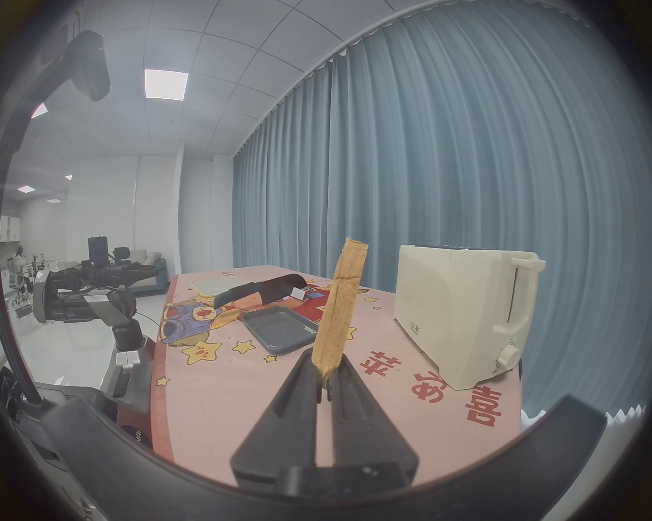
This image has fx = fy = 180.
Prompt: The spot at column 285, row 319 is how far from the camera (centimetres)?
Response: 34.9

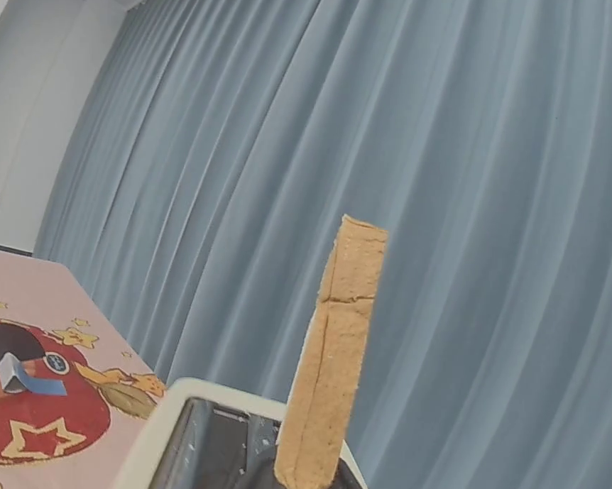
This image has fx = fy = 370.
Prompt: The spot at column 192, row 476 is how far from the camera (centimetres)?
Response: 15.2

